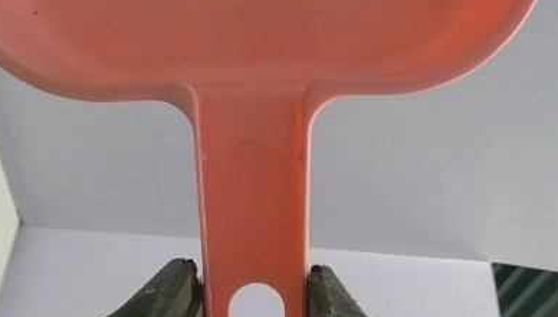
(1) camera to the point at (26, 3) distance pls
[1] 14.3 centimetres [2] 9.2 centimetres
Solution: [1]
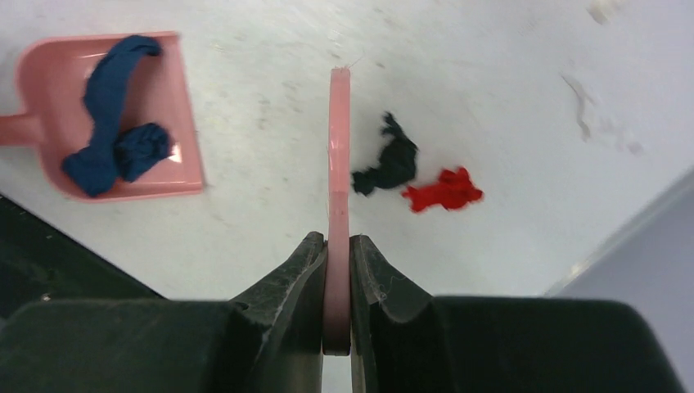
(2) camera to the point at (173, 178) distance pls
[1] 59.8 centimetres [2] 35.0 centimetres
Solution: [2]
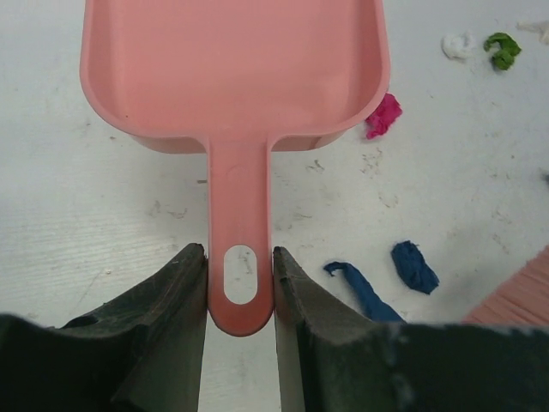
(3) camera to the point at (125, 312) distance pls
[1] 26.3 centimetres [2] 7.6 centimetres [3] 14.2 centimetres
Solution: [2]
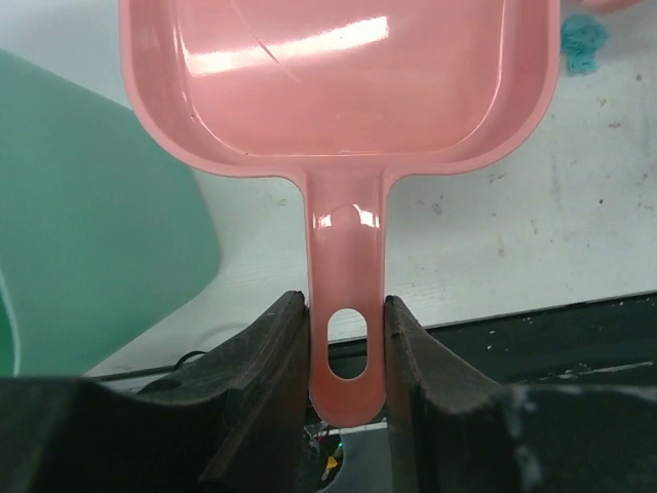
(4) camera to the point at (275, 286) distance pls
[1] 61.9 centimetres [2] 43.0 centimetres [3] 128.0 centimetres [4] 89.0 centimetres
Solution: [2]
